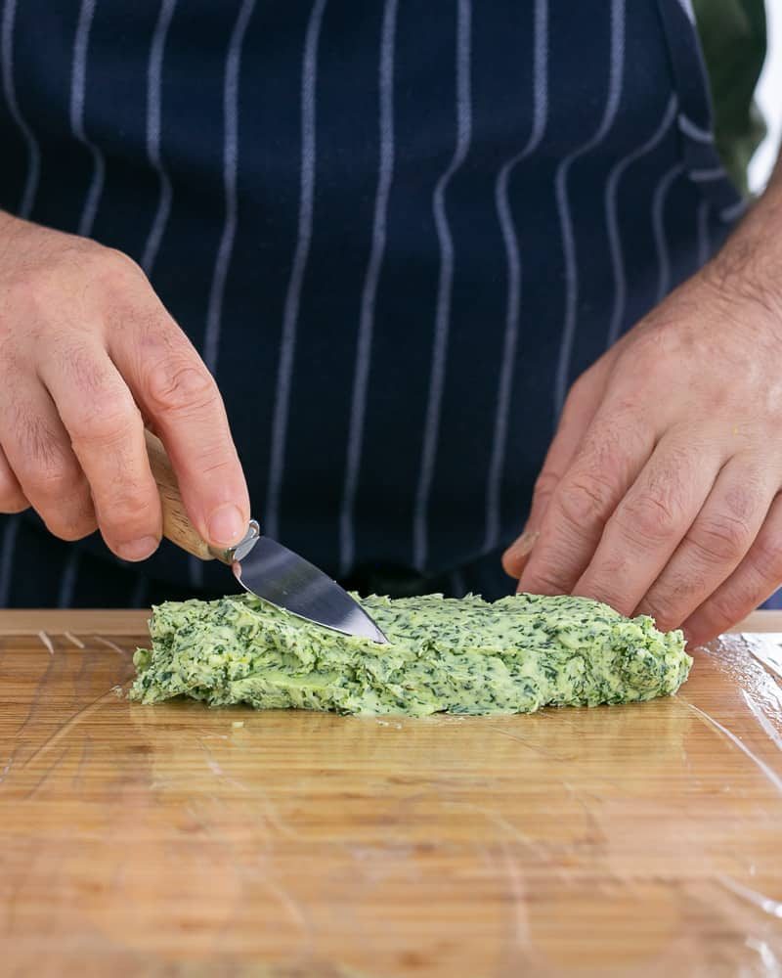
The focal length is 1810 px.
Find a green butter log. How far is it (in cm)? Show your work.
Location: (412, 661)
Edges: (134, 657), (689, 657)
Span in pixels = 689 - 134 = 555 px
Real span ~ 18.0 cm
Depth = focal length * real span / span in pixels = 1810 * 18.0 / 555 = 58.7 cm
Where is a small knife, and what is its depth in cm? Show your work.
Location: (262, 562)
Edges: (147, 453), (383, 643)
Span in pixels = sqrt((383 - 147)**2 + (643 - 453)**2) = 303 px
Real span ~ 10.0 cm
Depth = focal length * real span / span in pixels = 1810 * 10.0 / 303 = 59.7 cm
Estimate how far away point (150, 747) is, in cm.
55.2
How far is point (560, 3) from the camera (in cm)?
71.0
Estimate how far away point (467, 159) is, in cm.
71.7
